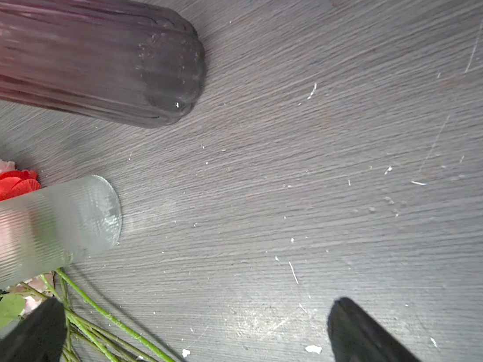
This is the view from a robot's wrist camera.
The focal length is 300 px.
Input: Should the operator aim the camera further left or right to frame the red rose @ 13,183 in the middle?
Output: left
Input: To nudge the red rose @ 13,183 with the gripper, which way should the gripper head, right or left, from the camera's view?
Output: left
